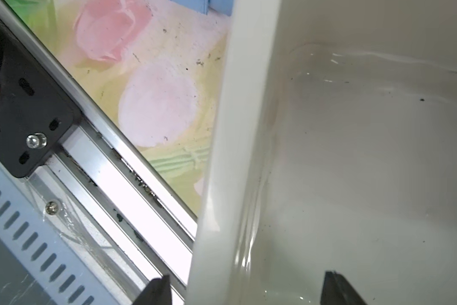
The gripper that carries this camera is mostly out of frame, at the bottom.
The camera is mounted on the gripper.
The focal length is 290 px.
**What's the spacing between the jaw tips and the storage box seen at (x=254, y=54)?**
71 mm

